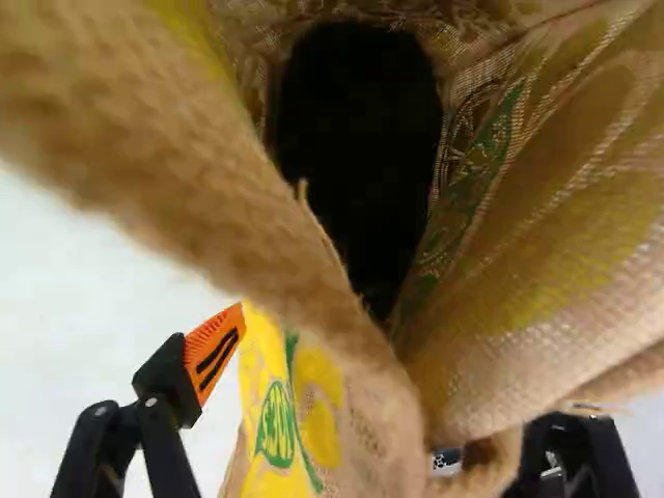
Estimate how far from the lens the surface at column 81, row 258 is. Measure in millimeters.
about 324 mm
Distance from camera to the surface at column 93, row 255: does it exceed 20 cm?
yes
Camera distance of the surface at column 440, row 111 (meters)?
about 0.256 m
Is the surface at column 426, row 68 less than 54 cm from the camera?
yes
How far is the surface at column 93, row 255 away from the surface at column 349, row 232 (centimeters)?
about 33.8 cm
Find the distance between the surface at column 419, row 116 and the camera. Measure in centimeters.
about 26.0 cm
